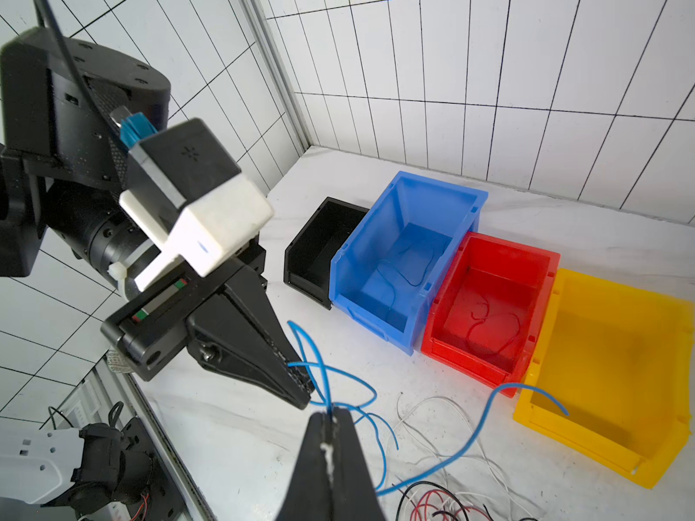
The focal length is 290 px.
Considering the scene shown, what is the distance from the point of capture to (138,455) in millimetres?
442

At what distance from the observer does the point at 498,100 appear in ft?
1.653

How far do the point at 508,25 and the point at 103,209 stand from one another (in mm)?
533

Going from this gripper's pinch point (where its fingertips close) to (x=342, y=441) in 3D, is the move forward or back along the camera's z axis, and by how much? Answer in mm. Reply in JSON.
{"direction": "back", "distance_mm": 18}

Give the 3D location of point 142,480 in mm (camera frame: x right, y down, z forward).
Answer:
(-323, 322, 435)

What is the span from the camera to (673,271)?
0.428 m

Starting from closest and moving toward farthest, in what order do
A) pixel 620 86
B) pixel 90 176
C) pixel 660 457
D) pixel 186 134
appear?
pixel 186 134, pixel 90 176, pixel 660 457, pixel 620 86

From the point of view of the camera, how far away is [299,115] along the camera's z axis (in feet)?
2.761

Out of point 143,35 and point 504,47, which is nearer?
point 504,47

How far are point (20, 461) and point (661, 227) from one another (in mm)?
879

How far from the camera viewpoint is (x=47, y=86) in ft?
0.438

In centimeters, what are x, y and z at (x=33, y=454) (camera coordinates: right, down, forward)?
(-35.9, 20.7, 30.8)

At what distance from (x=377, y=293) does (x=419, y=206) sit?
16.7 cm

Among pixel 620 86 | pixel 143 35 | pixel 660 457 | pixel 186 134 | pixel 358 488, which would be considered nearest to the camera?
pixel 358 488

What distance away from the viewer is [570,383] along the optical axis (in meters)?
0.387

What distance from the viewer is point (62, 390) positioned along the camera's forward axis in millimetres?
587

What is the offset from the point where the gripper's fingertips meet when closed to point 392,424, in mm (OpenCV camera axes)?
(67, 164, 318)

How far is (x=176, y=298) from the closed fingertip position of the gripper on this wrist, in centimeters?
10.1

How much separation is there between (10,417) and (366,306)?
2.389 feet

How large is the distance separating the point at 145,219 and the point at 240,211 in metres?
0.040

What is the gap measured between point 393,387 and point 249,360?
339mm

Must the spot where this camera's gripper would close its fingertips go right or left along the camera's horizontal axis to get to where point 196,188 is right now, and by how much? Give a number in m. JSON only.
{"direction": "left", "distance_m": 0.050}

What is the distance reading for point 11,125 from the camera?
133mm

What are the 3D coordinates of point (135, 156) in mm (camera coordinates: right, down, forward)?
(-76, -34, 99)

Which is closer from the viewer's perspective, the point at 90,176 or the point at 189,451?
the point at 90,176

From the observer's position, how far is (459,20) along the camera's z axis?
0.454m
